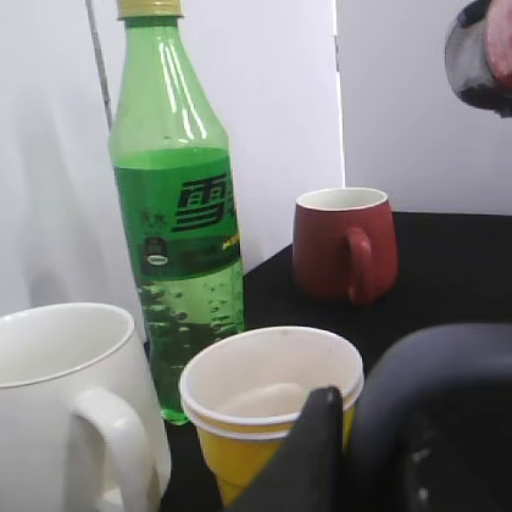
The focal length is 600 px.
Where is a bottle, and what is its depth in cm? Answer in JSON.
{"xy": [168, 137], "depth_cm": 29.8}
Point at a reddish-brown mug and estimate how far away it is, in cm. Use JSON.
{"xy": [344, 249], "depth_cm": 47.1}
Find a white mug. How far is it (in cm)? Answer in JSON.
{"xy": [62, 456], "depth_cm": 25.3}
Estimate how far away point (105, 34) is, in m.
0.397
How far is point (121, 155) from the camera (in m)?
0.302
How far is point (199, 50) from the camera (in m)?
0.494
